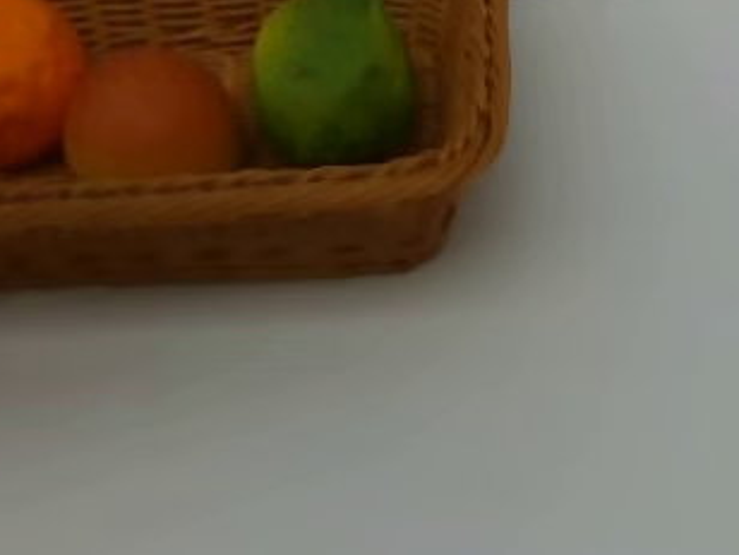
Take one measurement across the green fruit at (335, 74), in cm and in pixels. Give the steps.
True size ≈ 6.0 cm
Edges: (253, 74), (413, 74)
Apparent size = 413 − 253 = 160 px
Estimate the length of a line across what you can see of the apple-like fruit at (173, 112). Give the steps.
True size ≈ 6.1 cm
Edges: (68, 112), (233, 112)
Apparent size = 233 − 68 = 165 px
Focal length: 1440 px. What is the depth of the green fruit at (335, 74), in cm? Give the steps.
Distance = focal length × true size ÷ apparent size = 1440 × 6.0 ÷ 160 = 54.0 cm
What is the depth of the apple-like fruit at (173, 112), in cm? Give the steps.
Distance = focal length × true size ÷ apparent size = 1440 × 6.1 ÷ 165 = 53.2 cm
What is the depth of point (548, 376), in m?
0.504
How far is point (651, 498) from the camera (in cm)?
46.4
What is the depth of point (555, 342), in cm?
51.5
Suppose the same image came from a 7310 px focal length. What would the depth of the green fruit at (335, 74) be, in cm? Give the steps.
Distance = focal length × true size ÷ apparent size = 7310 × 6.0 ÷ 160 = 274.1 cm
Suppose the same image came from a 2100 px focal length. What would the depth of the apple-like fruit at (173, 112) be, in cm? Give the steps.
Distance = focal length × true size ÷ apparent size = 2100 × 6.1 ÷ 165 = 77.6 cm
